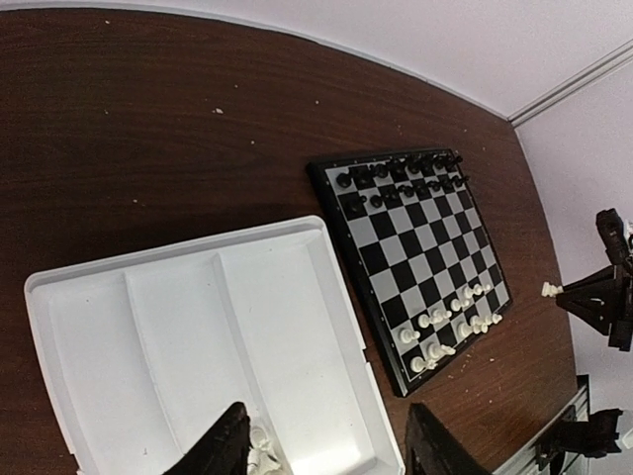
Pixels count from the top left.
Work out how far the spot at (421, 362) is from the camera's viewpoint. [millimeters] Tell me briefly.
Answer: From the viewpoint of this photo, the spot at (421, 362) is 341 millimeters away.
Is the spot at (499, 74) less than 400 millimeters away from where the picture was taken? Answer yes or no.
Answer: no
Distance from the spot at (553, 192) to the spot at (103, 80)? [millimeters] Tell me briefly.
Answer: The 3D distance between the spot at (103, 80) and the spot at (553, 192) comes to 940 millimeters.
